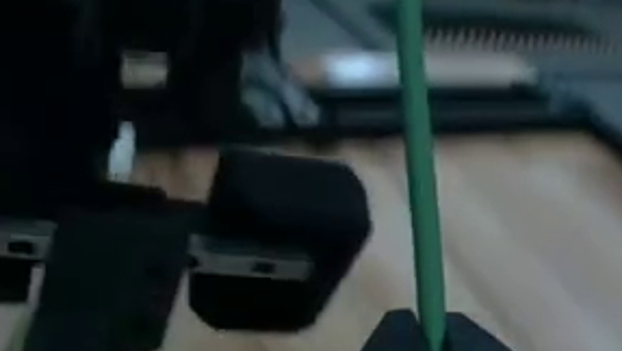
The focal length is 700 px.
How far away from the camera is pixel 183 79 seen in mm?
523

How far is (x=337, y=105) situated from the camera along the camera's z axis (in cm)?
58.2

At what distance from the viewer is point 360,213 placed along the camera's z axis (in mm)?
191

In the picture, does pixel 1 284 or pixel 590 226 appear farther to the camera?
pixel 590 226

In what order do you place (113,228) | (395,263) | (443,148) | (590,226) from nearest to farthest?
1. (113,228)
2. (395,263)
3. (590,226)
4. (443,148)

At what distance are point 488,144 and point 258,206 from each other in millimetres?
448

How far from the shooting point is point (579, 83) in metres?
3.12

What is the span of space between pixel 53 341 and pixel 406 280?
286mm

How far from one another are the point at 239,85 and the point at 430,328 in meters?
0.46

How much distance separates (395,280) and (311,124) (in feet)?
0.54

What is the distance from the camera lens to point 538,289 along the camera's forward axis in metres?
0.43

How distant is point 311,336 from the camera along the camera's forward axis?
0.37 metres

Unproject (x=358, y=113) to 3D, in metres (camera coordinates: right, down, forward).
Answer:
(0.040, -0.050, 0.576)

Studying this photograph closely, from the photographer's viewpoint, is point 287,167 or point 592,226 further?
point 592,226

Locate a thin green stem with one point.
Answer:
(419, 269)

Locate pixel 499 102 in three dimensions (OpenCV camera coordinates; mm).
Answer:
(176, -67, 646)

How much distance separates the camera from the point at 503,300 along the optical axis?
0.42 meters

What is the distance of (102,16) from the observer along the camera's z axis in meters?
0.15
